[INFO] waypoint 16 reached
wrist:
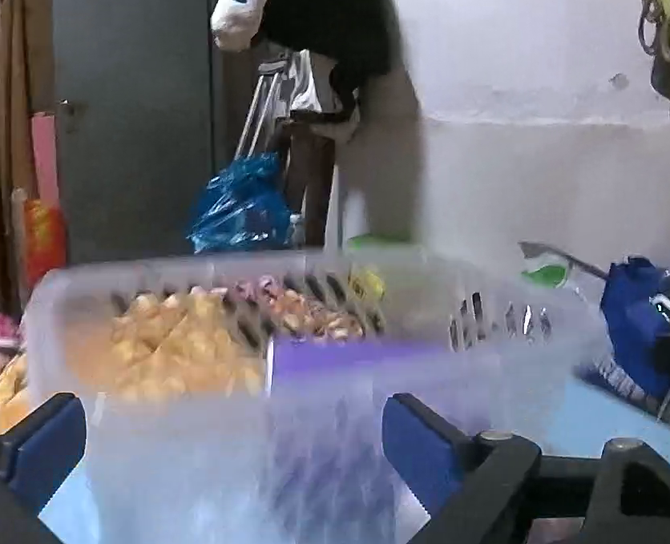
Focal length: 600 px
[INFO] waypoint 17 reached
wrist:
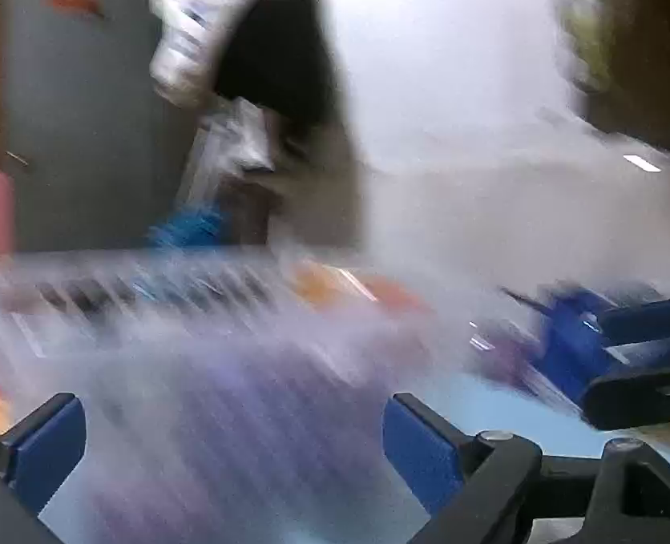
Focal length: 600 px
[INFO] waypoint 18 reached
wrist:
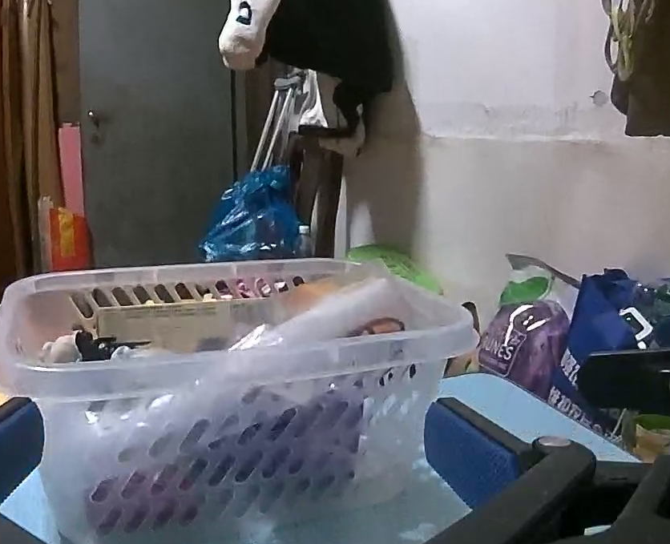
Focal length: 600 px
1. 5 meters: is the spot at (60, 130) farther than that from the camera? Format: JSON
{"answer": false}
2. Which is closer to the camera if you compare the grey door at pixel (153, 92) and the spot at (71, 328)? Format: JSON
{"answer": "spot at (71, 328)"}
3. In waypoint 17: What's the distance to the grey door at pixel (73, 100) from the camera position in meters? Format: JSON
{"answer_m": 2.50}
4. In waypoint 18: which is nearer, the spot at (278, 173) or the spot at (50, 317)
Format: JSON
{"answer": "spot at (50, 317)"}
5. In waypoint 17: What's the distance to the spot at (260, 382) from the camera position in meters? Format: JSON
{"answer_m": 0.26}
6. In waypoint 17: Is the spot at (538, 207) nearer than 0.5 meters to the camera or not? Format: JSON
{"answer": false}
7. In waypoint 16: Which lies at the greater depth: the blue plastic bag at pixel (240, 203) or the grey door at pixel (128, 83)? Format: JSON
{"answer": "grey door"}
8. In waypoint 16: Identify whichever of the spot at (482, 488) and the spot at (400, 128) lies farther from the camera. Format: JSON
{"answer": "spot at (400, 128)"}
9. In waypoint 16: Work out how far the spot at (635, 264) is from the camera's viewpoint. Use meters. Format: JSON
{"answer_m": 0.91}
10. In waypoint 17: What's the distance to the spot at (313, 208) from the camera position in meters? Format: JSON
{"answer_m": 1.69}
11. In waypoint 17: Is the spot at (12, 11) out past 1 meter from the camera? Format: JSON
{"answer": true}
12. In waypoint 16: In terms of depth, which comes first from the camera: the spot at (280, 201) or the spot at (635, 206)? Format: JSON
{"answer": "spot at (635, 206)"}
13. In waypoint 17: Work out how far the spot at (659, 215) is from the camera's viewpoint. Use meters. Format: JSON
{"answer_m": 0.85}
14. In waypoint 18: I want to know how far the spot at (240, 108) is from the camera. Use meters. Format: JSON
{"answer_m": 2.90}
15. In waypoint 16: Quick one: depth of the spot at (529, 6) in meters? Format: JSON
{"answer_m": 1.07}
